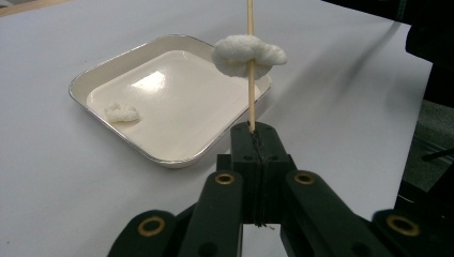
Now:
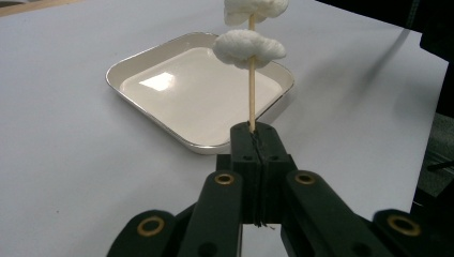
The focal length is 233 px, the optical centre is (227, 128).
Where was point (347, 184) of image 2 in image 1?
hidden
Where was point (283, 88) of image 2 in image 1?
[260, 90]
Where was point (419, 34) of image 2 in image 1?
[408, 27]
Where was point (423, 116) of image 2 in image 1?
[410, 113]
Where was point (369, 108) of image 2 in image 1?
[354, 108]
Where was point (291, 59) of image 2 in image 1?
hidden
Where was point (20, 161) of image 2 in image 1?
out of view
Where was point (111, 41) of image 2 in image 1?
[81, 48]
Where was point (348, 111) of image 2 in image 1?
[331, 112]
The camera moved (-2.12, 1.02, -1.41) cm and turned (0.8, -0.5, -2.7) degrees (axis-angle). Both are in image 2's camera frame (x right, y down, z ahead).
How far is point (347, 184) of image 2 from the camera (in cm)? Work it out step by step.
Match in image 1: hidden, so can't triangulate
Estimated depth ≈ 18.3 cm
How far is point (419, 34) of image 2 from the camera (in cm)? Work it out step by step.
Match in image 1: (408, 27)
Lens distortion: small
Without the rotation = (408, 27) rotated by (-0.8, 0.5, 2.7) degrees = (415, 39)
Disparity in y = 39 - 34 = 5 px, too small to triangulate
Estimated depth ≈ 41.1 cm
